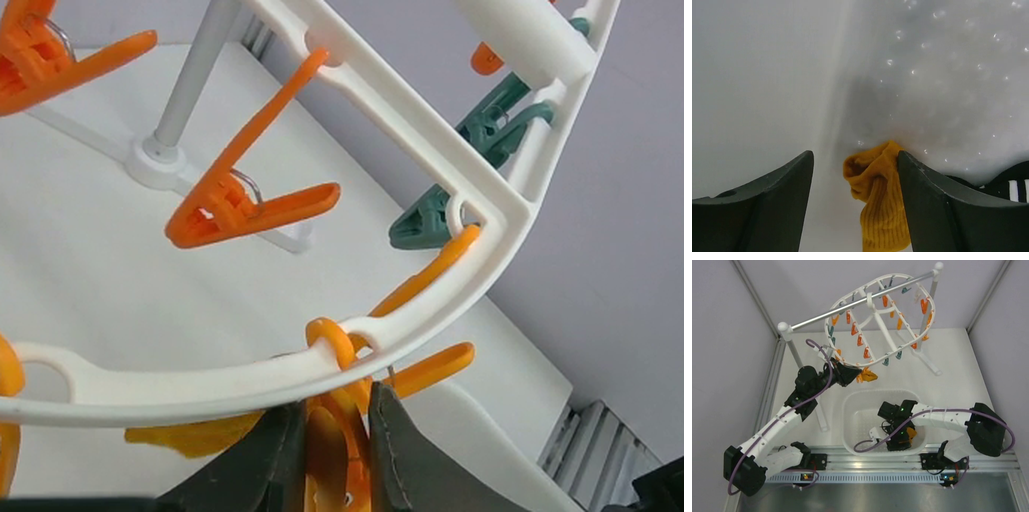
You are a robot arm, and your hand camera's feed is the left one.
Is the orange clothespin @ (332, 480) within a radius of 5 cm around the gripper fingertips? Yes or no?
Yes

